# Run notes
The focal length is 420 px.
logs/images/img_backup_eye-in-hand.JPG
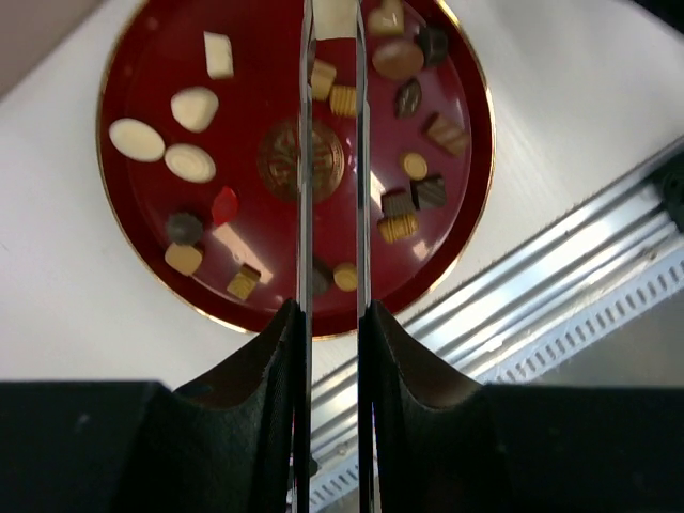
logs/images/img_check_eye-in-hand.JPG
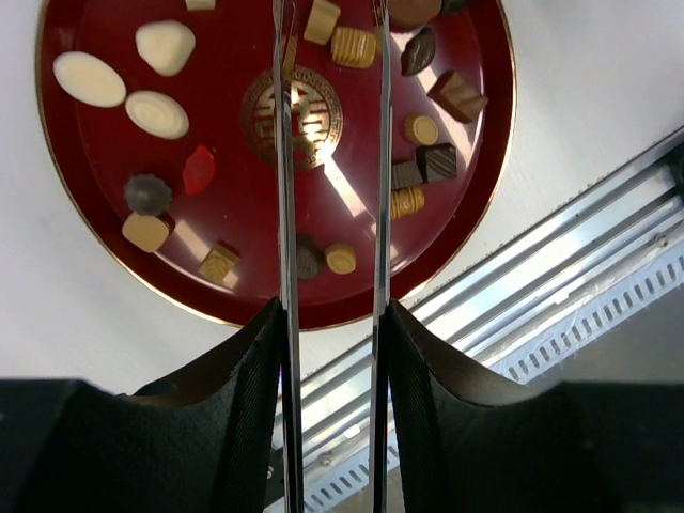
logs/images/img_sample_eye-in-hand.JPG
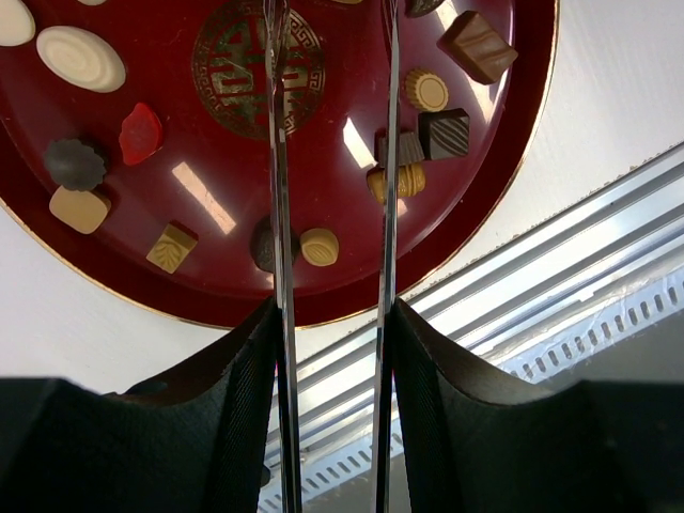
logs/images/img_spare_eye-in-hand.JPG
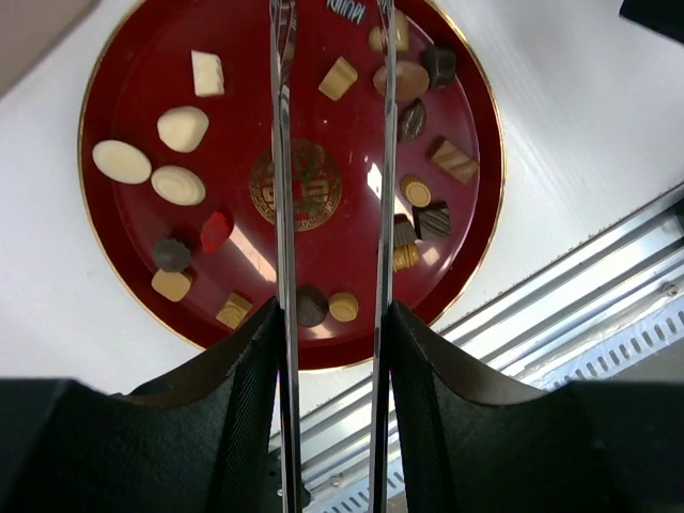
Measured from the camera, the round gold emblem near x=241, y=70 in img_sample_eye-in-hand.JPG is 22 cm away.
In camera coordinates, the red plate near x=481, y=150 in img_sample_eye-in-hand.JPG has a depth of 25 cm.
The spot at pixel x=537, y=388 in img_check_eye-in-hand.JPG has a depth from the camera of 39 cm.
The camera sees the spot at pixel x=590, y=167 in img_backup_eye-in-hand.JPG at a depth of 35 cm.
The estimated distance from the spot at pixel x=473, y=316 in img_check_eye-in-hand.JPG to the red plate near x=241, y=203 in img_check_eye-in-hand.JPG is 21 cm.
